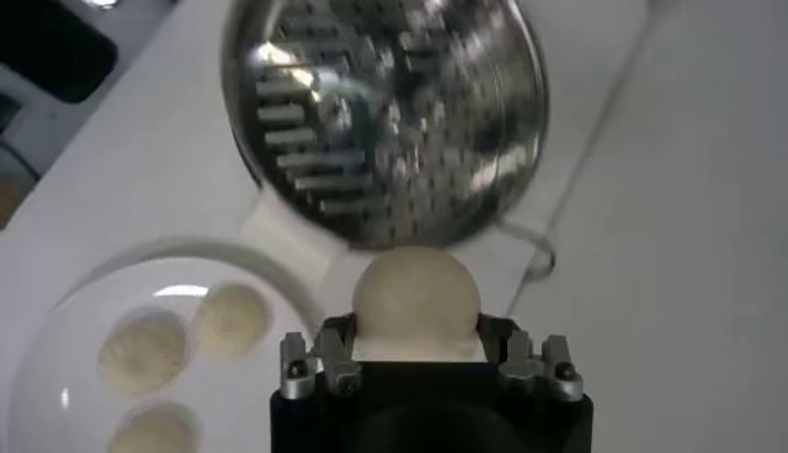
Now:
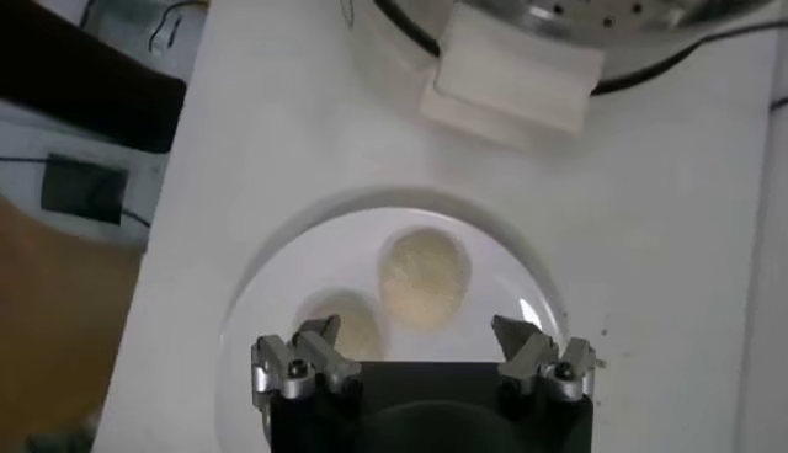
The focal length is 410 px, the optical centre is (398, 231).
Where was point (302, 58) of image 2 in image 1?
[200, 126]
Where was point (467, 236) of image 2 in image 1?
[274, 301]
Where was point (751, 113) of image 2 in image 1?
[506, 277]
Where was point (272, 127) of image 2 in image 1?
[155, 170]
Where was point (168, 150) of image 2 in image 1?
[75, 103]
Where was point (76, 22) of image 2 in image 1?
out of view
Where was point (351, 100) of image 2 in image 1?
[227, 171]
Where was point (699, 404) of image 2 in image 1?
out of view
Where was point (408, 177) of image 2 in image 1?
[248, 243]
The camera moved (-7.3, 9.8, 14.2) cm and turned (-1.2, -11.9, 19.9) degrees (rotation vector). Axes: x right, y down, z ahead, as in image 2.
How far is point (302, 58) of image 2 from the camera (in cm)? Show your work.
Same point in image 1: (200, 126)
Lens distortion: small
Corrected for the turn = (200, 126) rotated by (1.2, 11.9, -19.9) degrees = (272, 180)
Parallax in y = 180 − 58 = 122 px
Pixels from centre = 180 − 231 = -51 px
Depth = (focal length × move down − pixels from centre × move ahead) / parallax = (410 × 9.8 − (-51) × 14.2) / 122 = (4018 − (-724.2)) / 122 = 4742.2 / 122 = 38.9 cm
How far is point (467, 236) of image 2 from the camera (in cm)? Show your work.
Same point in image 1: (274, 301)
Lens distortion: small
Corrected for the turn = (274, 301) rotated by (1.2, 11.9, -19.9) degrees = (390, 312)
Parallax in x = 390 − 467 = -77 px
Pixels from centre = 390 − 398 = -8 px
Depth = (focal length × move right − pixels from centre × move ahead) / parallax = (410 × (-7.3) − (-8) × 14.2) / (-77) = (-2993 − (-113.6)) / (-77) = -2879.4 / (-77) = 37.4 cm
